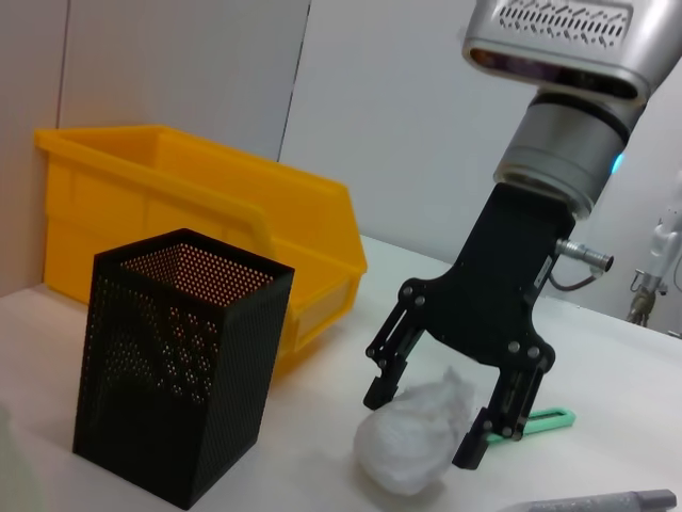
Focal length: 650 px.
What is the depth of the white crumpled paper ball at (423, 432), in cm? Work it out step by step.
Actual size ≈ 7.3 cm
Edge pixels: (366, 473), (474, 397)
Size in pixels = √((474 - 366)² + (473 - 397)²) = 132 px
Depth = focal length · actual size / size in pixels = 650 · 7.3 / 132 = 35.9 cm
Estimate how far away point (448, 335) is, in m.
0.339
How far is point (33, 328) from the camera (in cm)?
44.1
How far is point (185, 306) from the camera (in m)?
0.286
